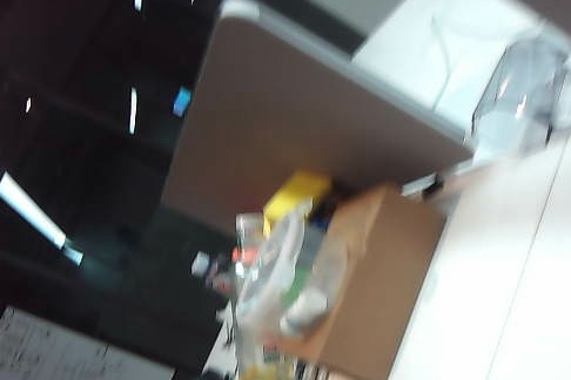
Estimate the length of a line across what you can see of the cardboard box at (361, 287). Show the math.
True size ≈ 22.7 cm
Edges: (330, 369), (398, 191)
Size in the image = sqrt((398 - 330)^2 + (369 - 191)^2) = 191 px
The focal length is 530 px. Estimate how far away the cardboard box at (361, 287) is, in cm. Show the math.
Distance from the camera = focal length * true size / size in the image = 530 * 22.7 / 191 = 63.0 cm
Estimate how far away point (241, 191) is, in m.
1.056
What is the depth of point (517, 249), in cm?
51.5
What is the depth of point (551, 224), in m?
0.486
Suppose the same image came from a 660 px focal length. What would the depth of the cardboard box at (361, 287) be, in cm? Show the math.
Distance from the camera = focal length * true size / size in the image = 660 * 22.7 / 191 = 78.4 cm
